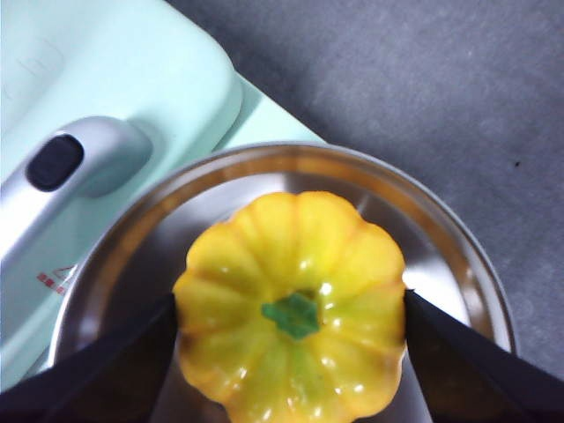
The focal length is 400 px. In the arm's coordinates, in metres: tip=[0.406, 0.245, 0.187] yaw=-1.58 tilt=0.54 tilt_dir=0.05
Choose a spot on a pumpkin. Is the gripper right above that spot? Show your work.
Pumpkin: at (295, 304)
Where the gripper would land: (292, 305)
Gap right in the picture ~ 0.001 m
Gap up in the picture ~ 0.002 m
Picture right, in the arm's axes = (cos(yaw), sin(yaw)) = (cos(-1.58), sin(-1.58)) = (-0.009, -1.000)
Picture up, in the arm's axes = (-sin(yaw), cos(yaw)) = (1.000, -0.009)
Move = gap right * picture right + gap up * picture up = 0.001 * (-0.009, -1.000) + 0.002 * (1.000, -0.009) = (0.002, -0.001) m
Goal = tip + move = (0.406, 0.245) + (0.002, -0.001) = (0.408, 0.244) m
Distance to move = sqrt(0.002**2 + (-0.001)**2) = 0.002 m
Lined up (within 0.02 m)? 0.002 < 0.02, so yes
